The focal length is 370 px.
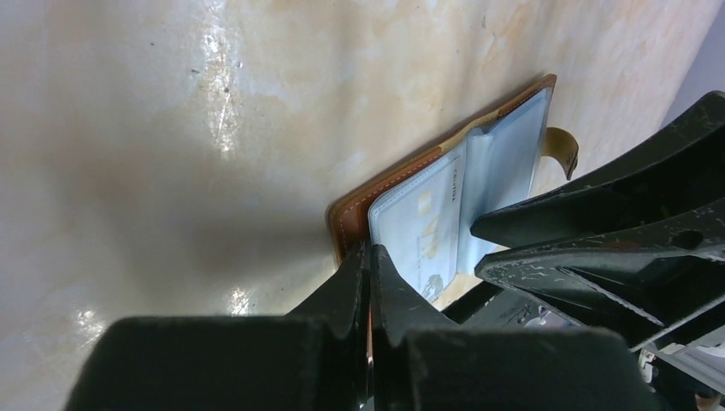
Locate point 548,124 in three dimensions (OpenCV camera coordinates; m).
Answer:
(0.120, -0.054, 0.245)

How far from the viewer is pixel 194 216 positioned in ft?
0.321

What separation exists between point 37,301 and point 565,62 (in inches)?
10.32

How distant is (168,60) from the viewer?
0.257 ft

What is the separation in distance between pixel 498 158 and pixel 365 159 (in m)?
0.083

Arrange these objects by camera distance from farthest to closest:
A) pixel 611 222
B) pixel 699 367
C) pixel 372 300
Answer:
pixel 699 367, pixel 611 222, pixel 372 300

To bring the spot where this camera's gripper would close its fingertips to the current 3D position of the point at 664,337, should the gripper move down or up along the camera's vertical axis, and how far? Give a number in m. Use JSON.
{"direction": "down", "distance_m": 0.041}

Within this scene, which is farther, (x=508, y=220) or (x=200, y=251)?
(x=508, y=220)

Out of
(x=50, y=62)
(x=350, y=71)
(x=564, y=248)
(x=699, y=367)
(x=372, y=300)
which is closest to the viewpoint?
(x=50, y=62)

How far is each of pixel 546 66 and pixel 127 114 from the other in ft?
0.682

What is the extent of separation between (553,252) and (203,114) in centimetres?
14.6

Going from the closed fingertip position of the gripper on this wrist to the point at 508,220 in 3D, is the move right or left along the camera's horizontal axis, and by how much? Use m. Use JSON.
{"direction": "right", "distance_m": 0.072}

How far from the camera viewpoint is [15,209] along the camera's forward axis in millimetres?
71

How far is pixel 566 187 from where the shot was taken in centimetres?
18.1

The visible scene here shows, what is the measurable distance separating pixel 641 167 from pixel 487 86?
0.257ft

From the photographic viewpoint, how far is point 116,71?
7.3cm

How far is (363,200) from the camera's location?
138mm

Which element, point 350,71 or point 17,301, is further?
point 350,71

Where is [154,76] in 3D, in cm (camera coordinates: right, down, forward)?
(-4.6, -2.7, 7.8)

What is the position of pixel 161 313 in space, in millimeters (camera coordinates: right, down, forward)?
(-58, 30, 103)

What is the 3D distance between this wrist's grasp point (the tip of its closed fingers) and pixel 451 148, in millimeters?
58

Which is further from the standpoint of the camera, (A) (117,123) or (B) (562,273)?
(B) (562,273)

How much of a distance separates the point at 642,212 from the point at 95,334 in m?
0.221

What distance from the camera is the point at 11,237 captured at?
73 millimetres

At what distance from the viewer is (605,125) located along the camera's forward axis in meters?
0.350

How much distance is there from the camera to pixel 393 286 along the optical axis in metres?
0.097

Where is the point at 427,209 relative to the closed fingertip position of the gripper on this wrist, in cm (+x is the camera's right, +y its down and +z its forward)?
(2.6, -1.8, 1.6)
